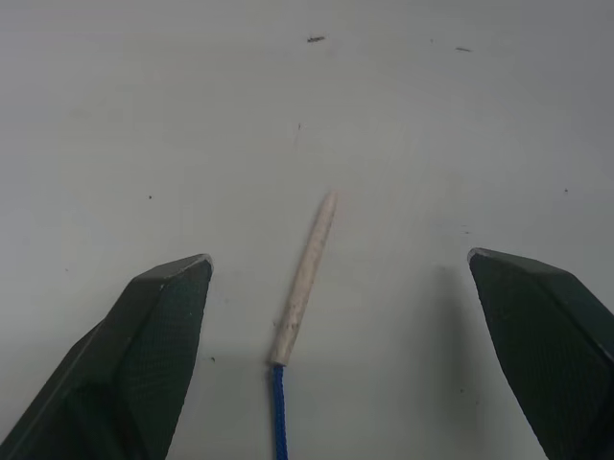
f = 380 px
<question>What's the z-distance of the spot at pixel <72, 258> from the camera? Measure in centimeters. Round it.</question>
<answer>10 cm.</answer>
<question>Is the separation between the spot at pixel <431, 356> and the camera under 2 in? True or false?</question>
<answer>False.</answer>
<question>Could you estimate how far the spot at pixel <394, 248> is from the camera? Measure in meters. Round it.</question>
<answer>0.11 m.</answer>
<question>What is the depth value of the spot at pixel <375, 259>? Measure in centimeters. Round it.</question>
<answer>11 cm.</answer>
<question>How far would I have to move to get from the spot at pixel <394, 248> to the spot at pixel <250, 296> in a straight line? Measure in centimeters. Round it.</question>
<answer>4 cm.</answer>
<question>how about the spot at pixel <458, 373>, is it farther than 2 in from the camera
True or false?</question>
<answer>True.</answer>
